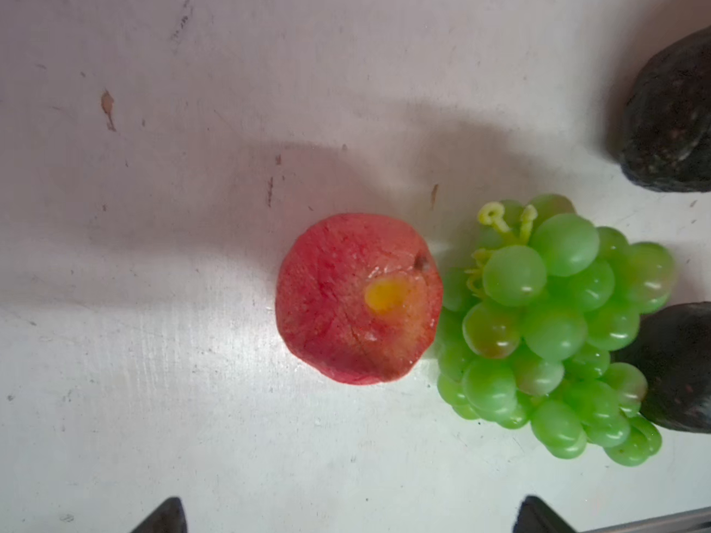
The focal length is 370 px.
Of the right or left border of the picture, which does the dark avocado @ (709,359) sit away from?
left
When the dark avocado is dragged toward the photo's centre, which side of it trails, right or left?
right
